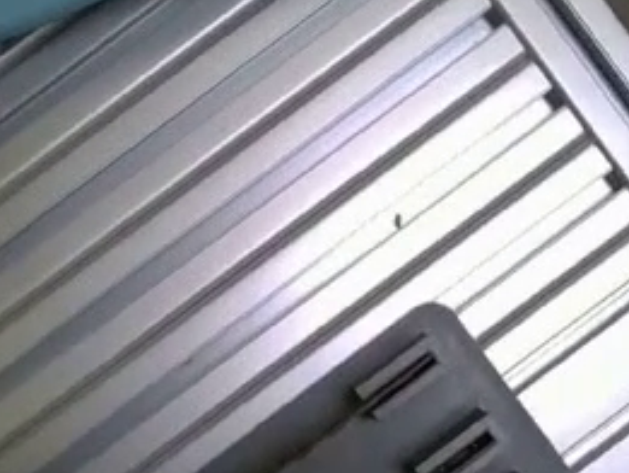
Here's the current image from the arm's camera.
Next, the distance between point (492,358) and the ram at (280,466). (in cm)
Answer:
distance from point (492,358) to the ram at (280,466) is roughly 9.3 centimetres
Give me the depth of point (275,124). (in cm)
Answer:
From the lens, point (275,124) is about 37.9 centimetres away.
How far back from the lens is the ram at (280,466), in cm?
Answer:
Relative to the camera, the ram at (280,466) sits at a depth of 35.4 centimetres.
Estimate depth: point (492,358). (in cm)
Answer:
Point (492,358) has a depth from the camera of 37.1 centimetres.
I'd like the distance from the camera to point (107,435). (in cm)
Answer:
Point (107,435) sits 36.3 centimetres from the camera.
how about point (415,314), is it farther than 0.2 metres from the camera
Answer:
Yes
